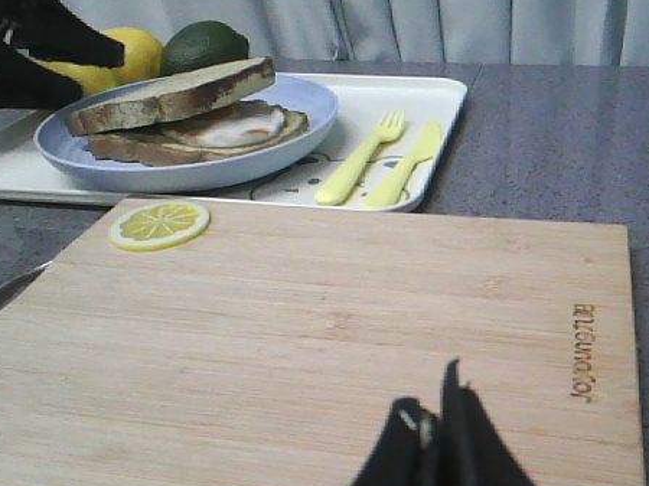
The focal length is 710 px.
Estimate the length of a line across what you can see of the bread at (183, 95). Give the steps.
Actual size ≈ 16.3 cm
Edge pixels: (68, 124), (273, 73)
Size in the image = sqrt((273 - 68)^2 + (124 - 73)^2) = 211 px
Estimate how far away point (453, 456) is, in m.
0.091
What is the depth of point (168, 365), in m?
0.332
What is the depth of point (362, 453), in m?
0.283
